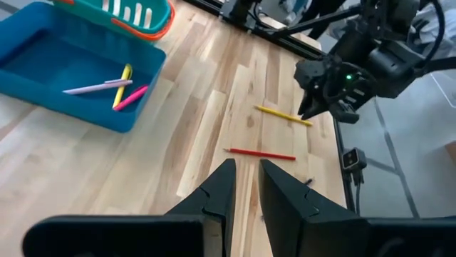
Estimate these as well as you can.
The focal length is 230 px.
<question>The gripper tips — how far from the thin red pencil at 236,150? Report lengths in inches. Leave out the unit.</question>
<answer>14.6</answer>
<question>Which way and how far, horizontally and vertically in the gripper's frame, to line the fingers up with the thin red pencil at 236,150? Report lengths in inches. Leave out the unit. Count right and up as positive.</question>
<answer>(0.2, -5.9)</answer>
